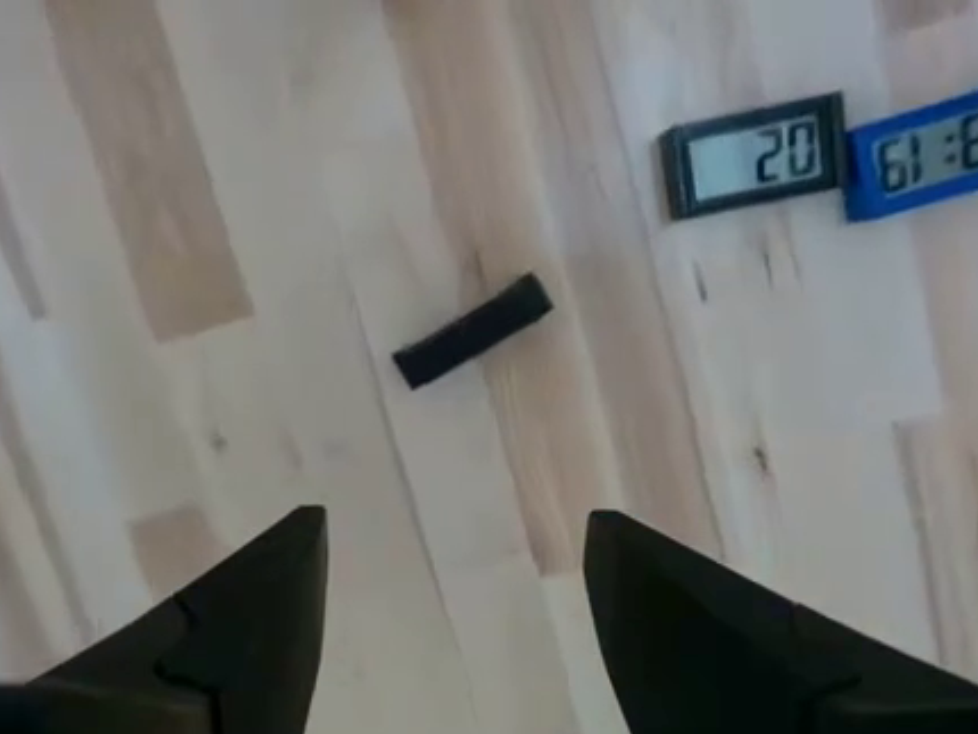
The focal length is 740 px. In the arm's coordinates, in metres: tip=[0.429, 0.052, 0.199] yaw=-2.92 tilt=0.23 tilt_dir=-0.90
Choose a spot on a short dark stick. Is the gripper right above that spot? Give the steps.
Short dark stick: at (474, 332)
Where the gripper would land: (467, 382)
Error right in the picture: about 0.002 m
Error up in the picture: about 0.023 m
Picture right, in the arm's axes = (cos(yaw), sin(yaw)) = (cos(-2.92), sin(-2.92)) = (-0.976, -0.220)
Picture up, in the arm's axes = (-sin(yaw), cos(yaw)) = (0.220, -0.976)
Move = error right * picture right + error up * picture up = 0.002 * (-0.976, -0.220) + 0.023 * (0.220, -0.976) = (0.003, -0.023) m
Goal = tip + move = (0.429, 0.052) + (0.003, -0.023) = (0.432, 0.029) m
Distance to move = sqrt(0.003^2 + (-0.023)^2) = 0.023 m
Lined up (within 0.02 m)? 0.023 >= 0.02, so no
